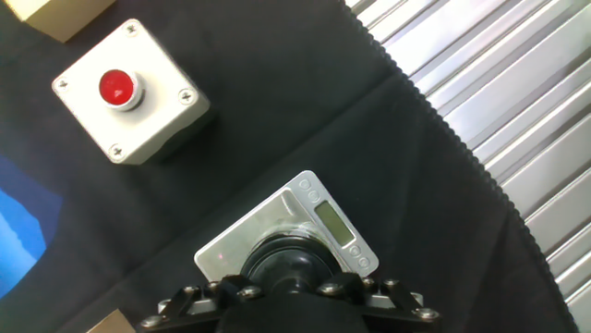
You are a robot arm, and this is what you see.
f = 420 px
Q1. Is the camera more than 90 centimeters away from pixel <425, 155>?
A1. no

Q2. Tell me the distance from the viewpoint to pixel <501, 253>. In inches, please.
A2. approximately 14.6 inches

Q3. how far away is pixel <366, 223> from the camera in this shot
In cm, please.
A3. approximately 37.2 centimeters

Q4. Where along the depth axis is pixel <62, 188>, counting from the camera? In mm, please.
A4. approximately 368 millimeters

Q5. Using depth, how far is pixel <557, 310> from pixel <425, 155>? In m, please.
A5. approximately 0.180 meters

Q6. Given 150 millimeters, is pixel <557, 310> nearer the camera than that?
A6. no

